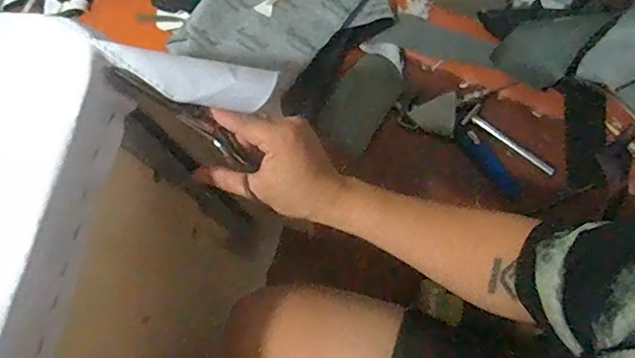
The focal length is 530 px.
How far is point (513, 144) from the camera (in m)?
0.88
